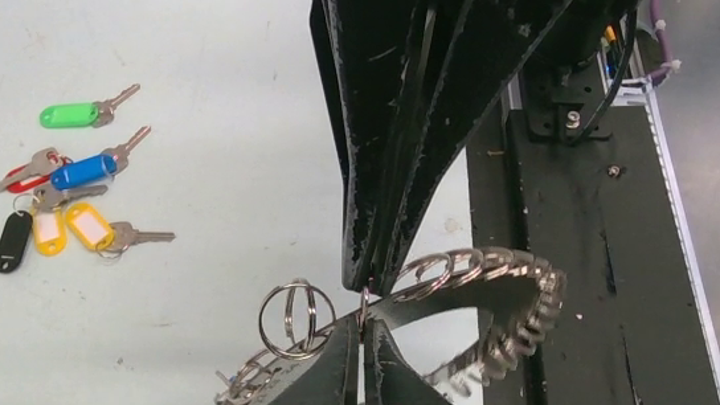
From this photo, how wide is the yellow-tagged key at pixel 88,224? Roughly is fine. about 23 millimetres
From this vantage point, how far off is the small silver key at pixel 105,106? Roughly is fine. about 432 millimetres
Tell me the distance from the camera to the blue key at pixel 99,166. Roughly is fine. about 400 millimetres
